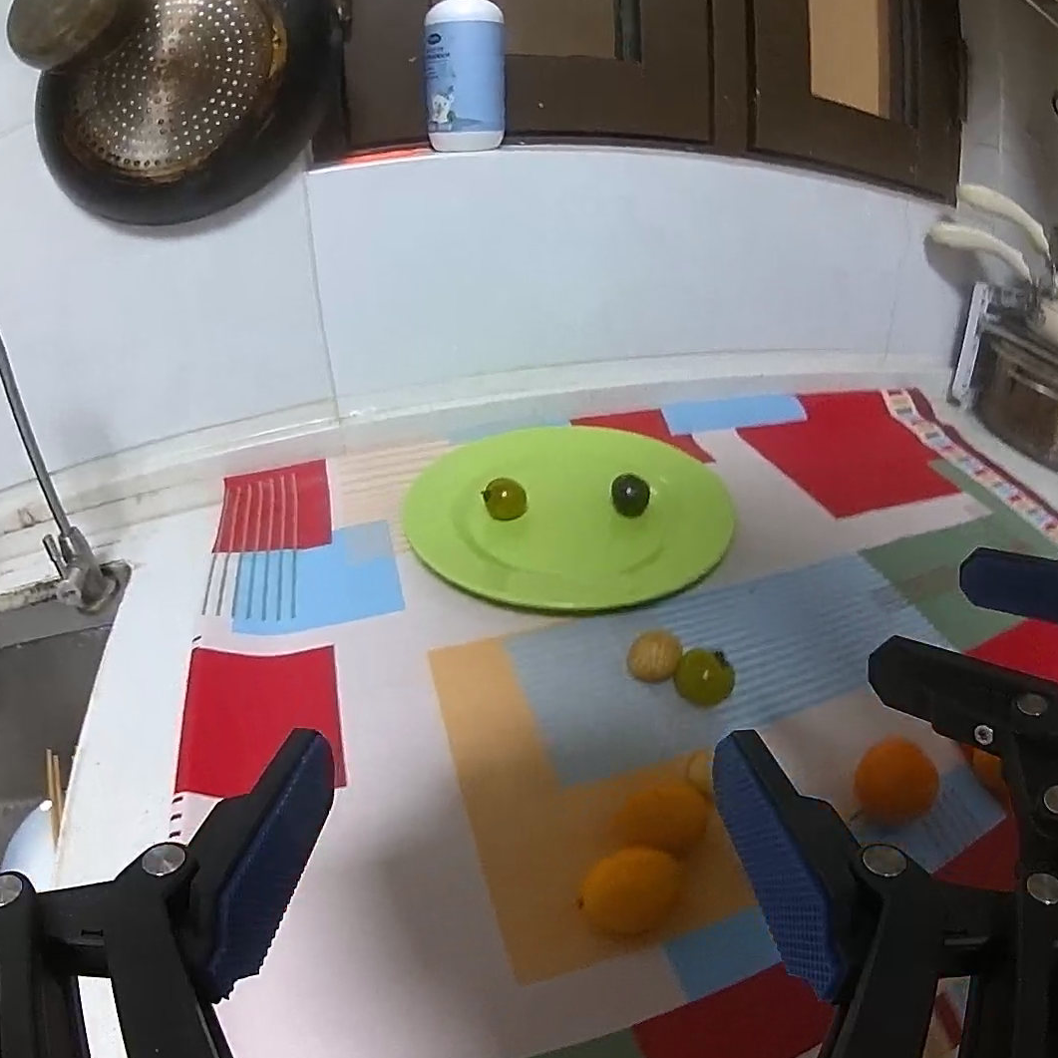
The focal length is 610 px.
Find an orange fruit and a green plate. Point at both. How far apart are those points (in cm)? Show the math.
Orange fruit: at (892, 780), depth ≈ 20.8 cm
Green plate: at (571, 554), depth ≈ 38.0 cm
Difference in the image plane ≈ 15.5 cm
Depth difference = 38.0 − 20.8 = 17.2 cm
Total distance = √(difference in the image plane² + depth difference²) = √(15.5² + 17.2²) = 23.2 cm
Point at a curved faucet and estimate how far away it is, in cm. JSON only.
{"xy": [84, 581], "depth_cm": 37.5}
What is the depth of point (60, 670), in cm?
36.8
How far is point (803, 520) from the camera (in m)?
0.411
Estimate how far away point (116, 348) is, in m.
0.373
